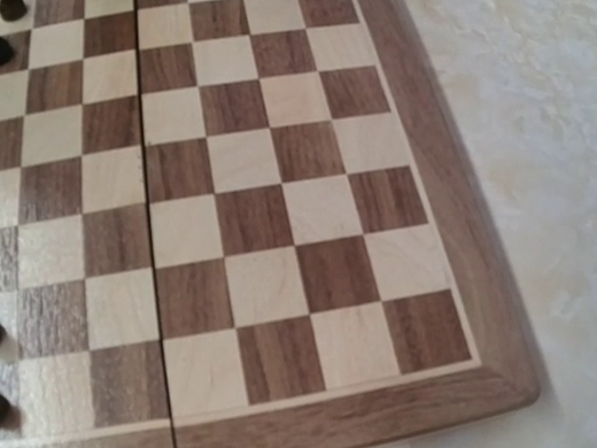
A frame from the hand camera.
the point at (45, 24) depth (from camera) = 30 centimetres.
the point at (459, 205) depth (from camera) = 26 centimetres.
the point at (254, 164) depth (from camera) = 26 centimetres.
